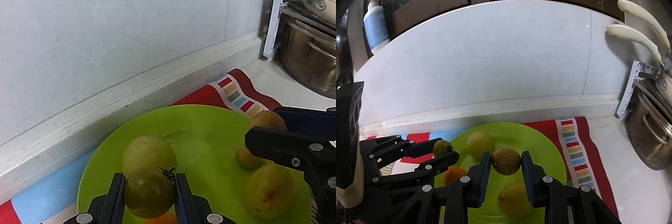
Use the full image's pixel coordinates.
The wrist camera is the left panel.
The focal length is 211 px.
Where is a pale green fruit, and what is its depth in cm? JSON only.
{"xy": [148, 153], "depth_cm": 17.3}
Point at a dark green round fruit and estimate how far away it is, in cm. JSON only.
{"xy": [150, 196], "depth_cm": 10.1}
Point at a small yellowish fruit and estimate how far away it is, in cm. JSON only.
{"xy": [245, 158], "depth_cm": 19.0}
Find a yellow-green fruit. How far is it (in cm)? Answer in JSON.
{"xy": [270, 191], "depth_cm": 13.4}
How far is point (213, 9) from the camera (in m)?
0.25
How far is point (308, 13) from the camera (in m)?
0.26
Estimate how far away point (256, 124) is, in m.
0.12
